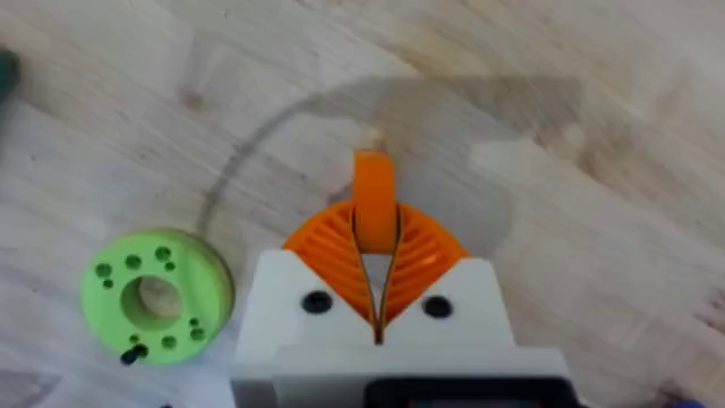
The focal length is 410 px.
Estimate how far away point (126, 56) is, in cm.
25.2
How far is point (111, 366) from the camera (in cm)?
28.9
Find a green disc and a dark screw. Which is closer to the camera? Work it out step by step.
Green disc: at (156, 290), depth ≈ 27.7 cm
Dark screw: at (315, 300), depth ≈ 14.1 cm
Depths: 14.1 < 27.7
Closer to the camera: dark screw
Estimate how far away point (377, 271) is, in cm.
23.8
